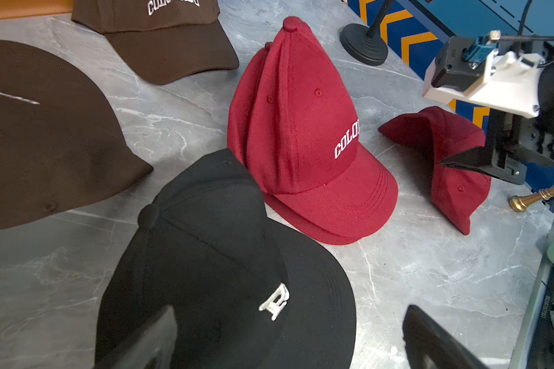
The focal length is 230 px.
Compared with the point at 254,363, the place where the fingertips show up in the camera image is higher.
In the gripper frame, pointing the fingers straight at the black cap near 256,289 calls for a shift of 2.6 cm to the left and 4.8 cm down.
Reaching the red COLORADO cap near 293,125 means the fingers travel 0.1 cm to the right, 3.4 cm up and 16.6 cm forward.
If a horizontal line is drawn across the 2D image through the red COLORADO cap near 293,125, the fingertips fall below it.
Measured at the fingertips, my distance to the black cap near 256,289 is 7.7 cm.
